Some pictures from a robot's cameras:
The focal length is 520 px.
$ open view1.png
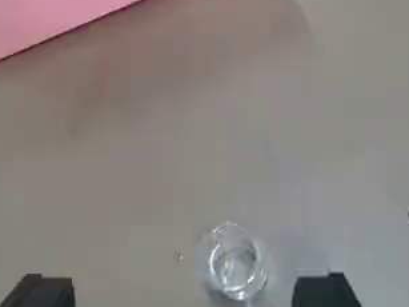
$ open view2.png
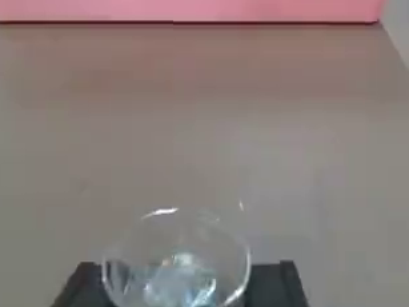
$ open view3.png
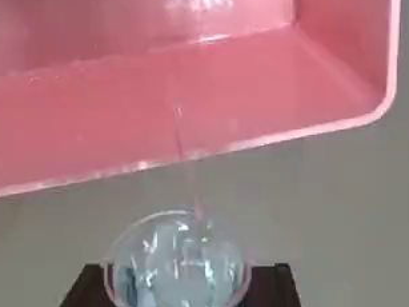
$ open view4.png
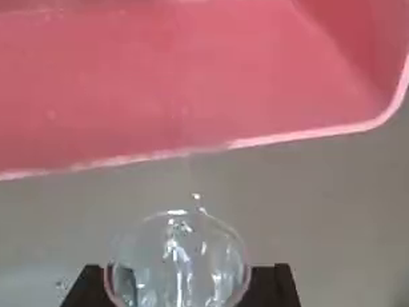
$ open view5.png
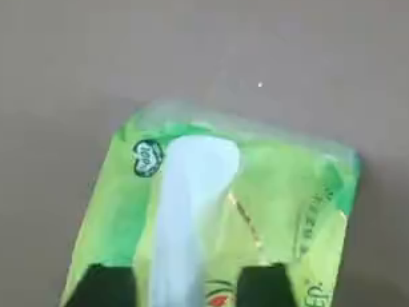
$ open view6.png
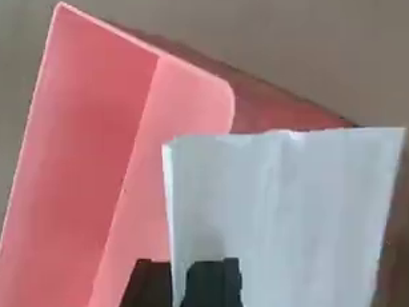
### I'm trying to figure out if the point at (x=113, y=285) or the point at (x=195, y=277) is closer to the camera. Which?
the point at (x=195, y=277)

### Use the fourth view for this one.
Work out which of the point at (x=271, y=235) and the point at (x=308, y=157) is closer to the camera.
the point at (x=308, y=157)

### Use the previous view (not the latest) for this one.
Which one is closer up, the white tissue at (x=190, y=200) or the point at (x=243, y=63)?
the white tissue at (x=190, y=200)

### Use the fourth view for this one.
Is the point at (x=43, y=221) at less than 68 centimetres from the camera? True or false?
true

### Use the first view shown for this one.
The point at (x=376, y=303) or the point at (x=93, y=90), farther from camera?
the point at (x=93, y=90)

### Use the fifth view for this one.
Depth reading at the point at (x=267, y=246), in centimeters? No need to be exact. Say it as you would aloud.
nineteen centimetres

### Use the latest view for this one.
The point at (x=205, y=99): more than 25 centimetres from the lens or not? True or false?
true

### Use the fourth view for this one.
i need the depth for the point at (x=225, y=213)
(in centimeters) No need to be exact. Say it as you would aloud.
forty centimetres

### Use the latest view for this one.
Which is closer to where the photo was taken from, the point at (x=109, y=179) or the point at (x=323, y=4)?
the point at (x=323, y=4)

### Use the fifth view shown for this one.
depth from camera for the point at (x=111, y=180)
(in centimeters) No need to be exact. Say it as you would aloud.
twenty-one centimetres

